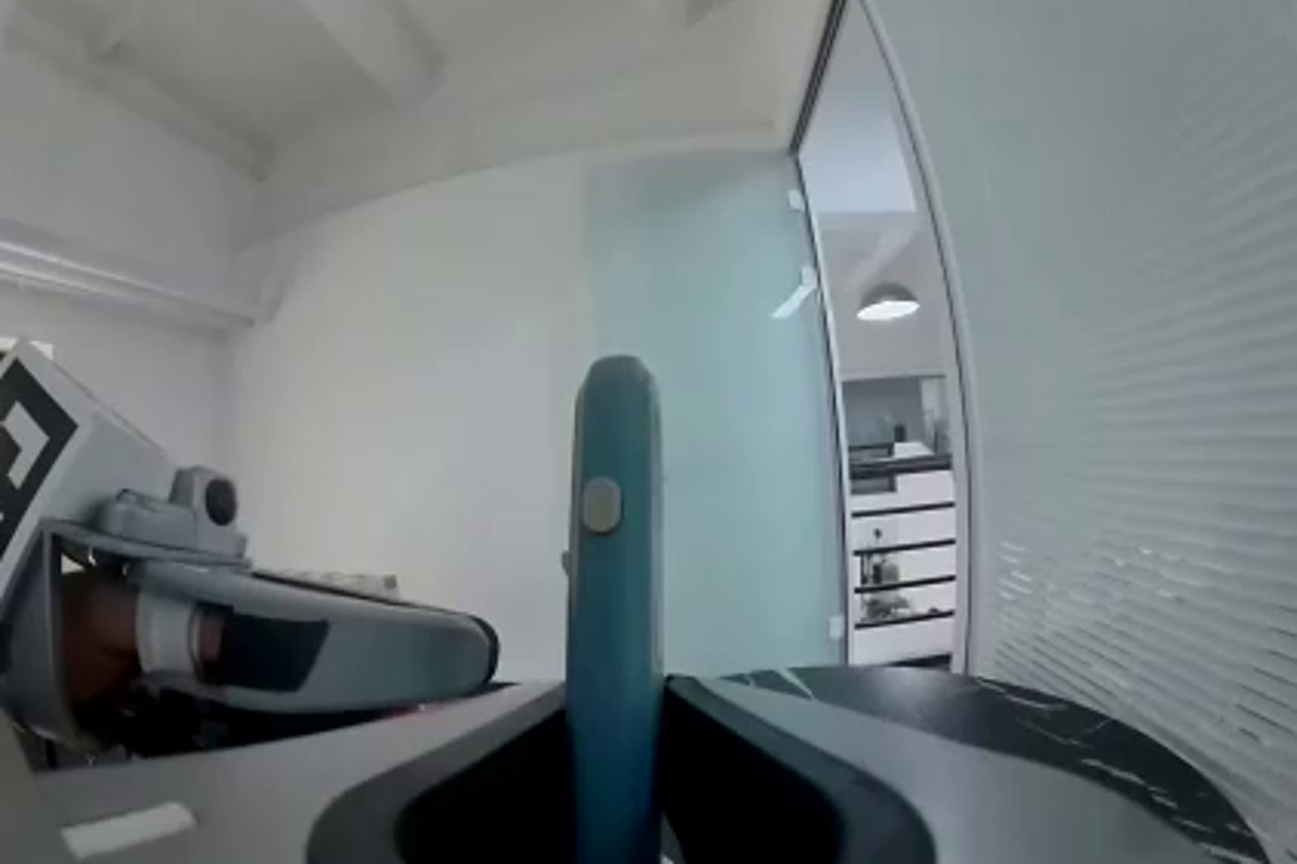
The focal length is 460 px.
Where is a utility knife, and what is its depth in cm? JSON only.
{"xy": [616, 551], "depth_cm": 8.9}
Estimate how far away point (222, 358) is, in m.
2.198
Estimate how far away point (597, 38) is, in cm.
208.2
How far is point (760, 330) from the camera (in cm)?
184.0
